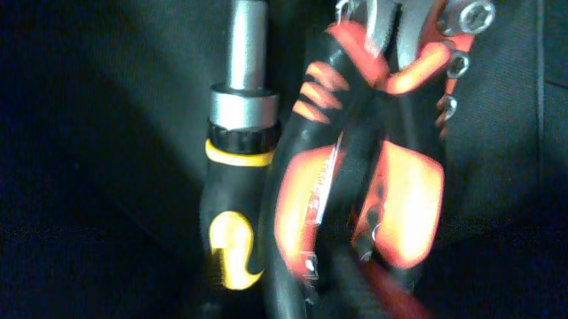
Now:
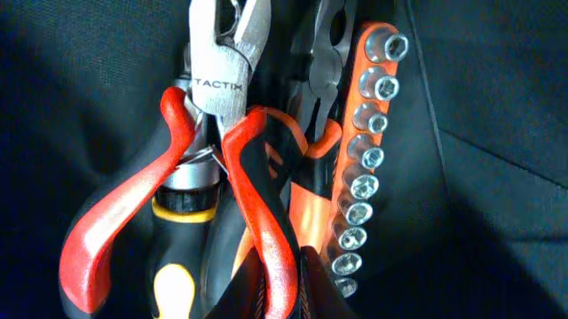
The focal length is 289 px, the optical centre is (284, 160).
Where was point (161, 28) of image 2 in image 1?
out of view
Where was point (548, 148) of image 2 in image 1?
out of view
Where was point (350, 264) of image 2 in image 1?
hidden
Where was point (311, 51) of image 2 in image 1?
out of view
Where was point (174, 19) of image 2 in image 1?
out of view
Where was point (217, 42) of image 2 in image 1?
out of view
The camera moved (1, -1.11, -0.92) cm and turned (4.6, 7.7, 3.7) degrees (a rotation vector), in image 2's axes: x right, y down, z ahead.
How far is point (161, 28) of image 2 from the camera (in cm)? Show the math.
Match in image 1: out of view, so can't triangulate
Depth: about 9.5 cm
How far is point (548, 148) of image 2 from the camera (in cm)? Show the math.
Match in image 1: out of view, so can't triangulate
Depth: about 7.9 cm
